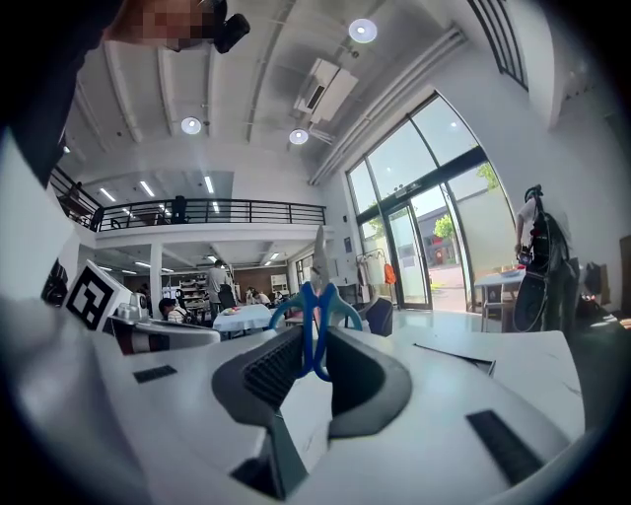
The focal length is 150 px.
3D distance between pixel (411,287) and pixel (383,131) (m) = 4.07
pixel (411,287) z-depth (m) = 2.98
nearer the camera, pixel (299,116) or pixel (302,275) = pixel (299,116)
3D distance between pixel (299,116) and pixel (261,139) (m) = 1.52
